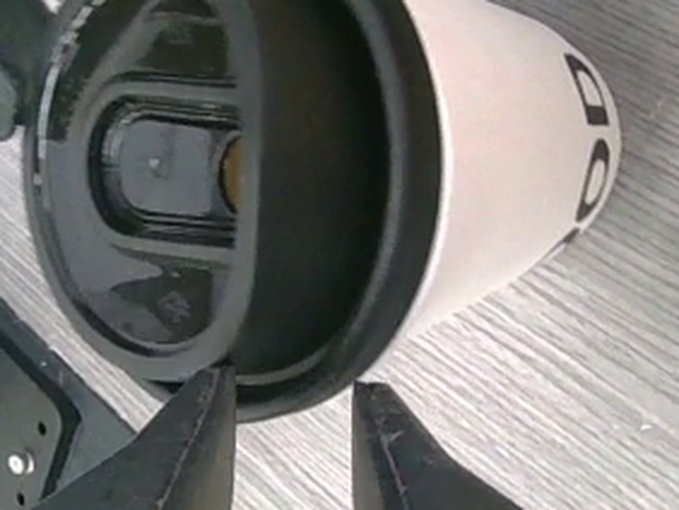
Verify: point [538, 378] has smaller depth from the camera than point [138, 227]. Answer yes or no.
No.

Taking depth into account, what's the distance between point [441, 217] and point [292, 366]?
About 34 millimetres.

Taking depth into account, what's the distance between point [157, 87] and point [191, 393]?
About 49 millimetres.

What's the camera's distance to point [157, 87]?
About 149 millimetres.

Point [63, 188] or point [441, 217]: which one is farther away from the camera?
Point [63, 188].

